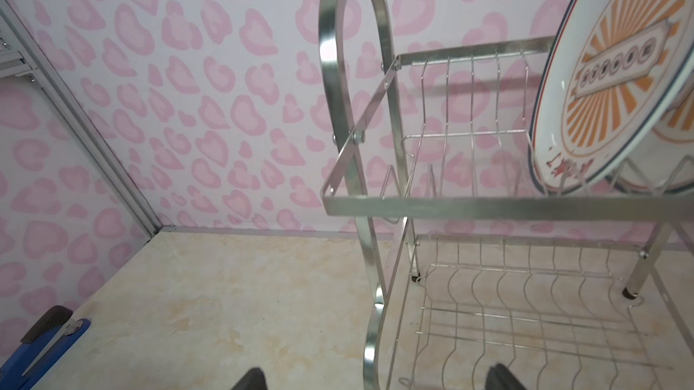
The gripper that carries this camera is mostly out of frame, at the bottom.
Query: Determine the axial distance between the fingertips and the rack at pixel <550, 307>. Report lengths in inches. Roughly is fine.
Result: 11 inches forward.
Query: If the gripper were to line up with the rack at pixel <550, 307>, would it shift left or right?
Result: That's right.
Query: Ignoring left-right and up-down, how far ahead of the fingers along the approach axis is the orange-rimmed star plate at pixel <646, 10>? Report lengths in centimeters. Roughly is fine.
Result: 14 centimeters more.
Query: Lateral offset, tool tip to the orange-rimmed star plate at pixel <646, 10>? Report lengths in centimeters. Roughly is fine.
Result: About 16 centimeters right, I think.
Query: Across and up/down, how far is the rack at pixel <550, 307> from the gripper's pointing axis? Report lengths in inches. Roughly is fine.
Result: You'd move 10 inches right and 9 inches down.
